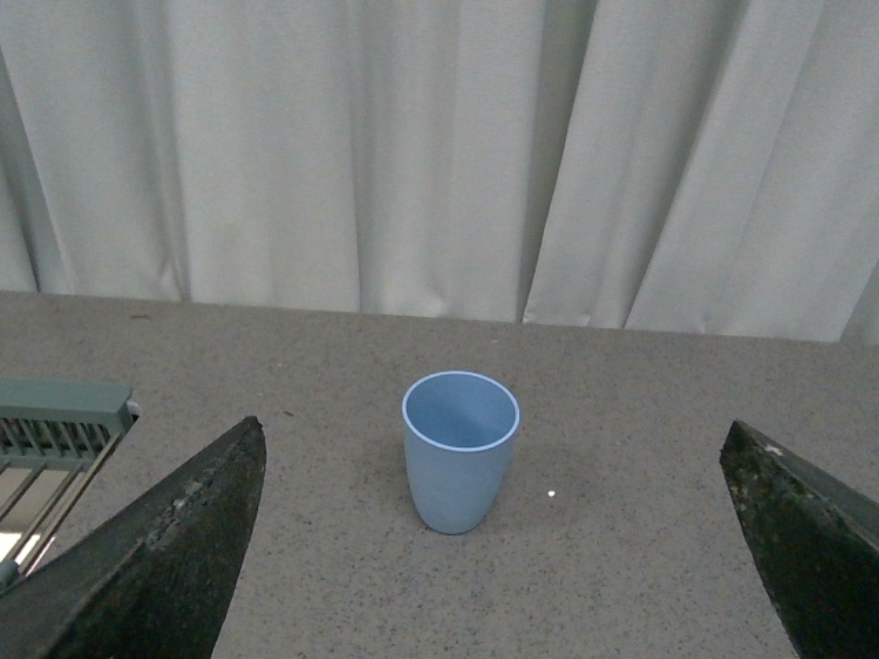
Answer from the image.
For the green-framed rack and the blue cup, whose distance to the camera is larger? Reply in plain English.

Between the green-framed rack and the blue cup, the more distant from the lens is the green-framed rack.

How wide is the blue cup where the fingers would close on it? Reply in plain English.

In reality, the blue cup is 7.0 centimetres wide.

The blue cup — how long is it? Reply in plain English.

At its longest, the blue cup measures roughly 11.8 centimetres.

